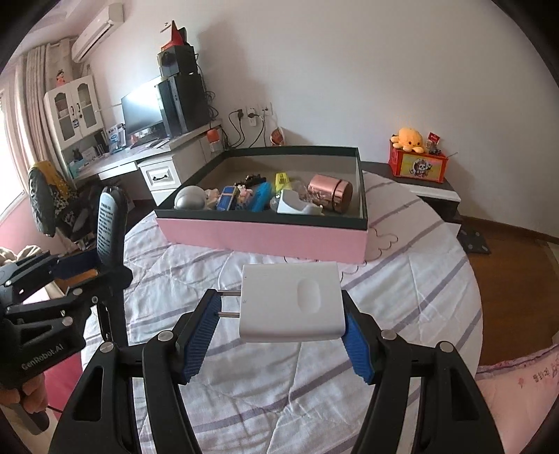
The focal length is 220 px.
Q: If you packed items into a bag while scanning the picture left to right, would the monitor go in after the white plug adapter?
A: no
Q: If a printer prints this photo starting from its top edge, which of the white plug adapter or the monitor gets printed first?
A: the monitor
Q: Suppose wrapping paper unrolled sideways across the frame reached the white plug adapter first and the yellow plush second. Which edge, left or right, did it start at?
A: left
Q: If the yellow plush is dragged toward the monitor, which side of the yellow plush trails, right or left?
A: right
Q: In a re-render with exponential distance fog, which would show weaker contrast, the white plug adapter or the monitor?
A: the monitor
